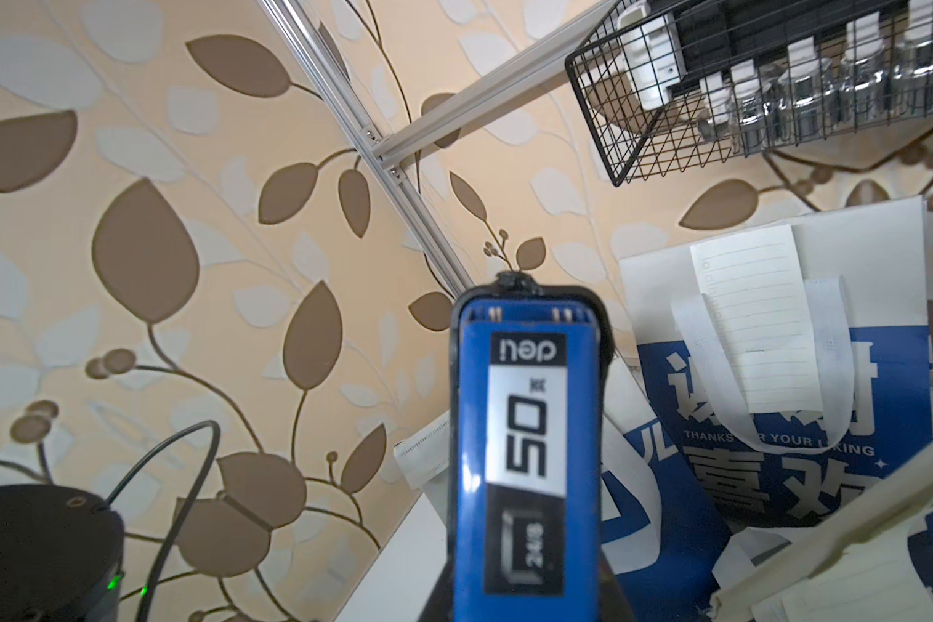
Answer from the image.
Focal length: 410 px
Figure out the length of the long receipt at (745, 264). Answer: 13.8 cm
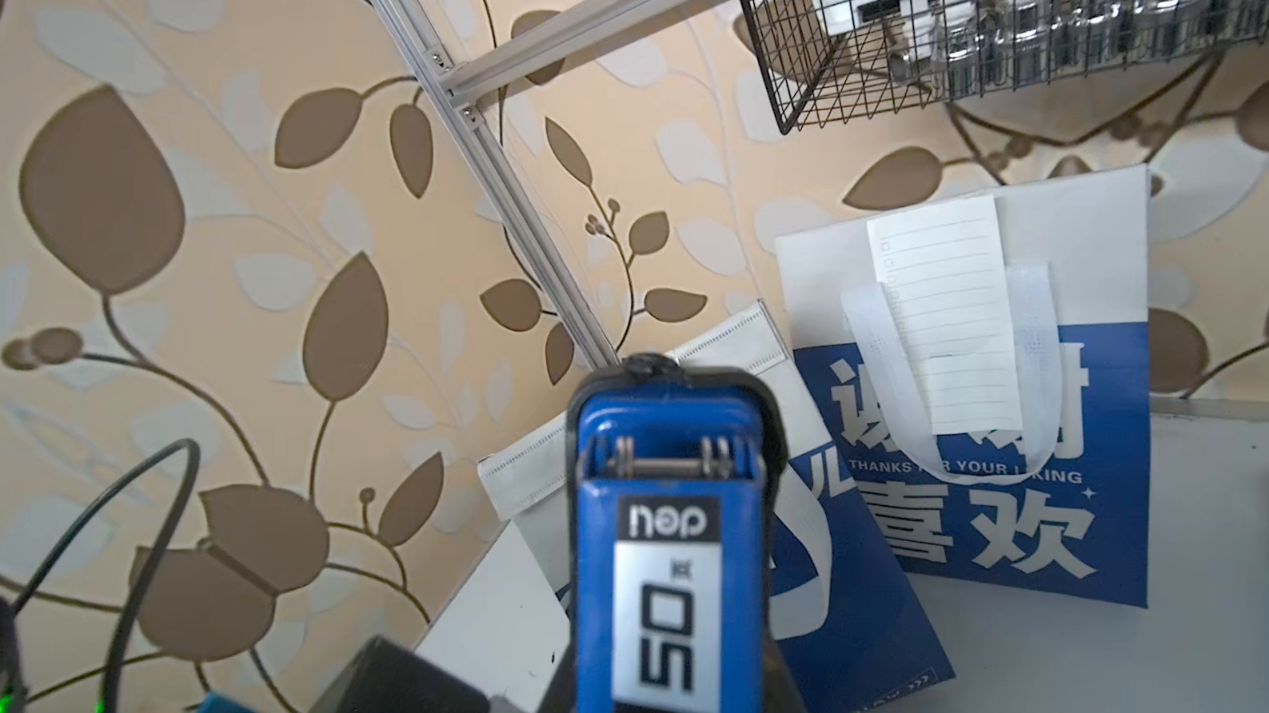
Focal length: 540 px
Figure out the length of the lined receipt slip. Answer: 13.7 cm
